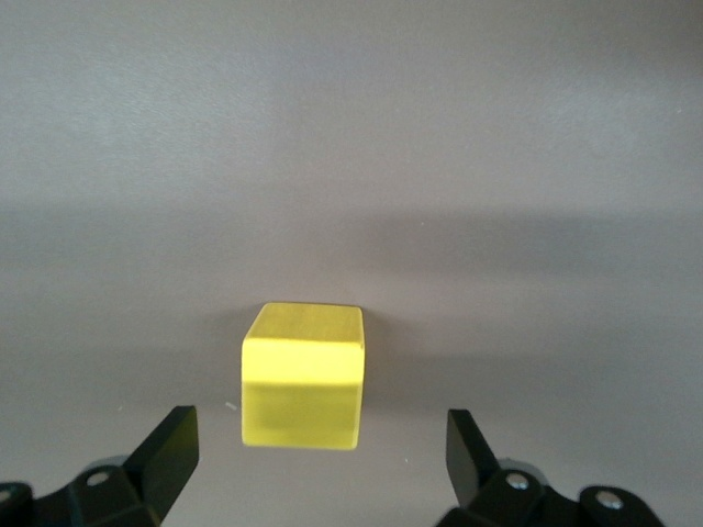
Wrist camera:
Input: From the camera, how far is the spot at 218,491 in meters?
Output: About 0.25 m from the camera.
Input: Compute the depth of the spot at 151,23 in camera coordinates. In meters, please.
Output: Somewhere near 0.19 m.
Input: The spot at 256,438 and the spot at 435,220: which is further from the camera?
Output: The spot at 435,220 is the farther one.
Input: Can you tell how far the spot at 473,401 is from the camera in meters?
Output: About 0.23 m from the camera.
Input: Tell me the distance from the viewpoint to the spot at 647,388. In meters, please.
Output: I'd estimate 0.23 m.
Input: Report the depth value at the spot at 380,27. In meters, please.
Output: Roughly 0.19 m from the viewpoint.
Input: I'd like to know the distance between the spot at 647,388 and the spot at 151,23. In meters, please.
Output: It comes to 0.31 m.
